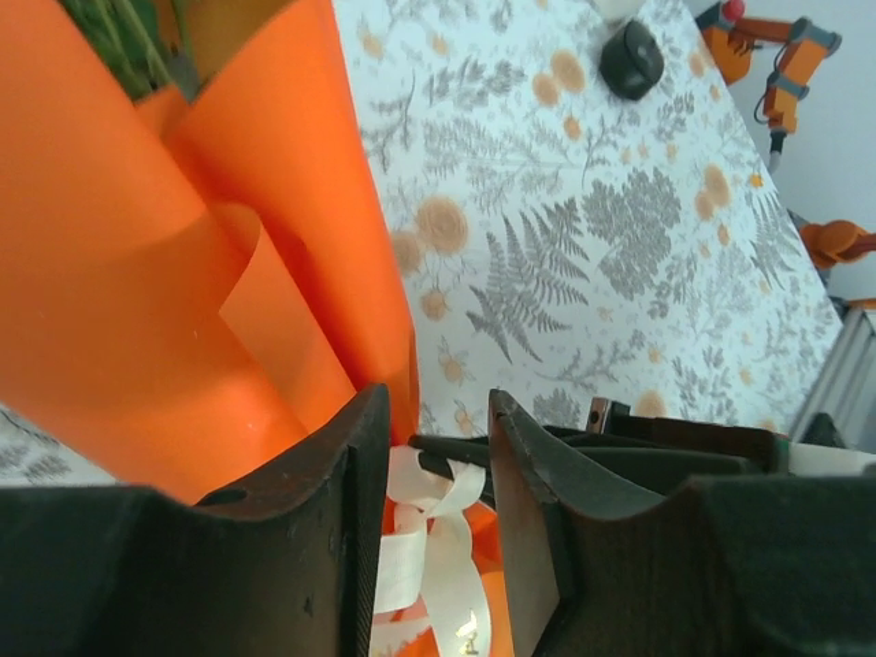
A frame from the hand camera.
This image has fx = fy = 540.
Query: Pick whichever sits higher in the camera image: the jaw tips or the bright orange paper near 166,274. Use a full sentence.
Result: The bright orange paper near 166,274 is higher in the camera image.
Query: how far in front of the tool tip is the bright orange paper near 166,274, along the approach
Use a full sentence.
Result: The axial distance from the jaws to the bright orange paper near 166,274 is 46 mm.
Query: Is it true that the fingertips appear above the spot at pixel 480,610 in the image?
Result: Yep.
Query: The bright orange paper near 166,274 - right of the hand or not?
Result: nope
